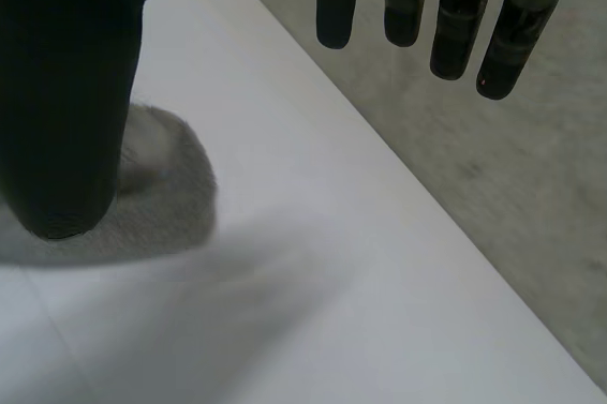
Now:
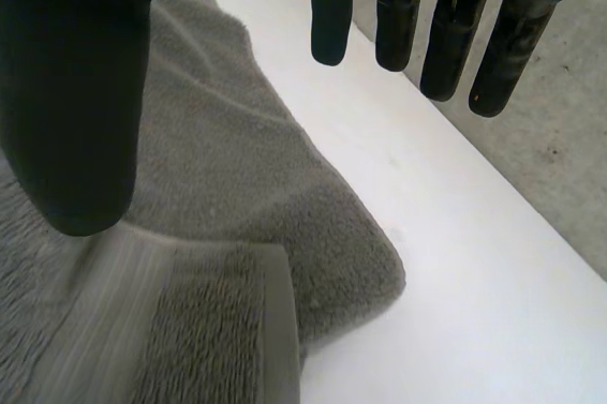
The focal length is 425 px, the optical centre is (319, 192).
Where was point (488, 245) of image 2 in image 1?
[407, 264]
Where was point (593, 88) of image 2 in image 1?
[512, 107]
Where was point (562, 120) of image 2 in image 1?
[483, 137]
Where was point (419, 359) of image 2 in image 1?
[323, 399]
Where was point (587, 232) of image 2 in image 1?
[503, 247]
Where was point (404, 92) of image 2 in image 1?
[331, 100]
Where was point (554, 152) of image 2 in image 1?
[475, 168]
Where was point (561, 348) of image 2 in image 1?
[474, 370]
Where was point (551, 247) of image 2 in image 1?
[470, 262]
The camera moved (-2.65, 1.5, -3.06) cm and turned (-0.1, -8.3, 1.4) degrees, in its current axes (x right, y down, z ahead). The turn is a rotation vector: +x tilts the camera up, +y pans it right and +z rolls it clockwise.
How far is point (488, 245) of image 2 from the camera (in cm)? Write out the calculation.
In image 1: (407, 264)
Lens distortion: small
Corrected for the turn = (407, 264) rotated by (0.1, 8.3, -1.4) degrees = (475, 263)
Disparity in y = 263 - 245 = 18 px
Pixels from centre = 263 - 192 = 71 px
Depth = (focal length * move down - pixels from centre * move ahead) / disparity = (425 * 1.5 - 71 * (-3.06)) / 18 = (637.5 - (-217.26)) / 18 = 854.76 / 18 = 47.5 cm
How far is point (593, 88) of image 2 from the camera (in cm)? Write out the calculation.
In image 1: (512, 107)
Lens distortion: small
Corrected for the turn = (512, 107) rotated by (0.1, 8.3, -1.4) degrees = (590, 93)
Disparity in y = 93 - 88 = 5 px, too small to triangulate
Depth ~ 55.9 cm
